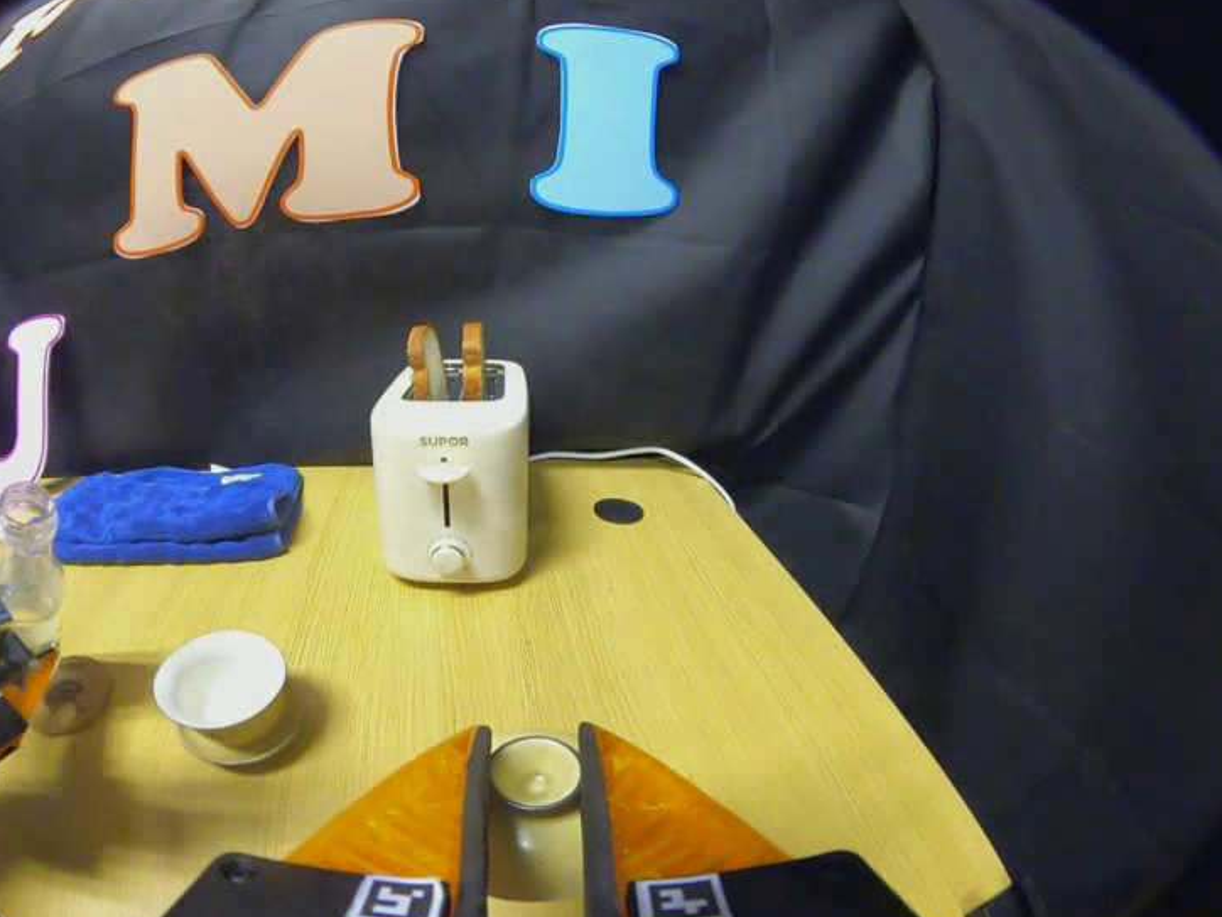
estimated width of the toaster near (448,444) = 12.4 cm.
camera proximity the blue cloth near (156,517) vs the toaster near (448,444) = The toaster.
